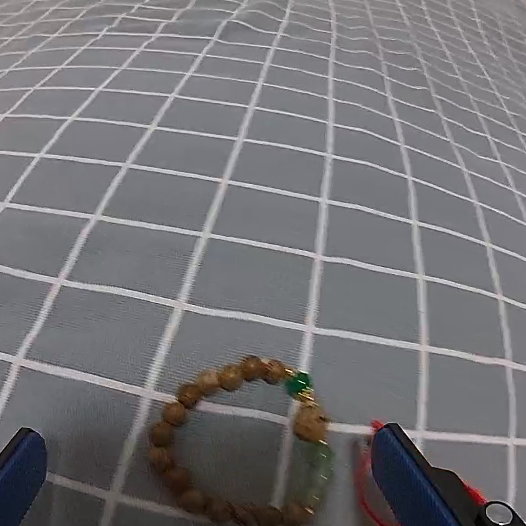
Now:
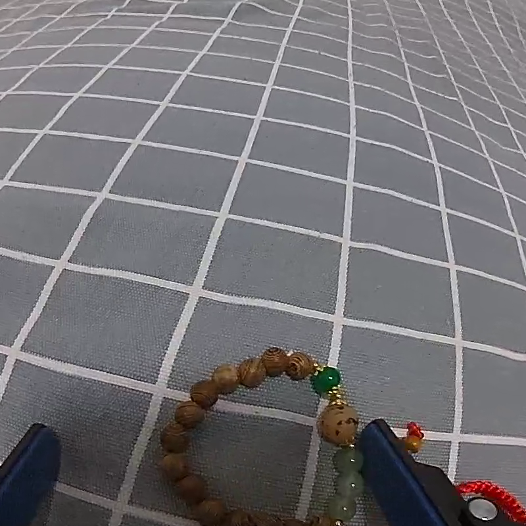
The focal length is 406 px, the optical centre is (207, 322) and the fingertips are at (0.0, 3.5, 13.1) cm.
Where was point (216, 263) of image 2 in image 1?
[199, 279]
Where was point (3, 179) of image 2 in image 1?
[4, 201]
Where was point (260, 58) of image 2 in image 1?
[244, 79]
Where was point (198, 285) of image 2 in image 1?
[182, 299]
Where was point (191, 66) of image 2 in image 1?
[178, 88]
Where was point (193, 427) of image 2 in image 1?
[179, 425]
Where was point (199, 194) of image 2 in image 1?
[184, 215]
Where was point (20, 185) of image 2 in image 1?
[20, 207]
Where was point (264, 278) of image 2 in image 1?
[243, 292]
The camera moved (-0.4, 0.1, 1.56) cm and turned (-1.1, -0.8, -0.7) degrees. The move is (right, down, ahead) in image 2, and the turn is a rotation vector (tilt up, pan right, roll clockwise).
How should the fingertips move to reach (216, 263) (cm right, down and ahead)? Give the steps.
In image 1: (199, 279)
Lens distortion: small
Without the rotation = (199, 279) rotated by (1.1, 0.8, 0.7) degrees = (205, 271)
Parallax in x = 205 - 216 = -11 px
Pixels from centre = 205 - 207 = -2 px
Depth = (focal length * move right - pixels from centre * move ahead) / parallax = (406 * (-0.4) - (-2) * 1.56) / (-11) = (-162.4 - (-3.12)) / (-11) = -159.28 / (-11) = 14.5 cm
Right of the camera = (x - centre x) * depth / focal length = (216 - 207) * 14.5 / 406 = 0.3 cm
Down from the camera = (y - centre y) * depth / focal length = (263 - 322) * 14.5 / 406 = -2.1 cm
From the fingertips = (right, down, depth) - fingertips = (0.3, -2.1, 14.5) - (0.0, 3.5, 13.1) = (0.3, -5.6, 1.4) cm
If I closed now, would that point be between the fingertips? no
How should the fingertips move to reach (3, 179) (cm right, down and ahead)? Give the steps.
In image 1: (4, 201)
Lens distortion: too large to triangulate
Depth by eye ~ 15.9 cm
Right of the camera ~ -9.3 cm
Down from the camera ~ -6.5 cm
From the fingertips = (right, down, depth) - fingertips = (-9.3, -6.5, 15.9) - (0.0, 3.5, 13.1) = (-9.3, -10.0, 2.8) cm
If I closed now, would that point be between the fingertips? no
